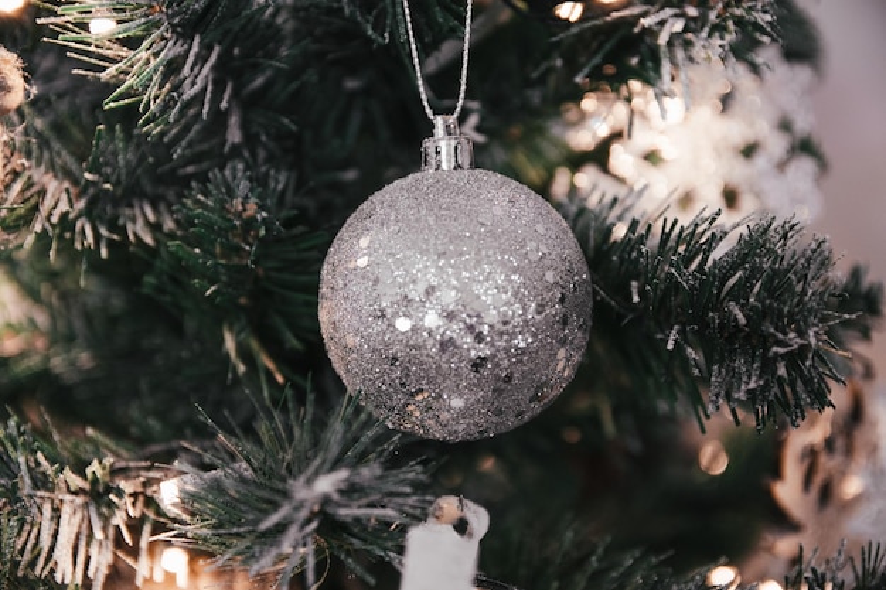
[INFO] gripper opening for the silver glitter ornament at pixel (456, 299): 5.8 centimeters.
[INFO] the green fir branch at pixel (716, 311) width across: 4.3 centimeters.
[INFO] the ornament metal cap at pixel (446, 146) width, estimated: 1.2 centimeters.
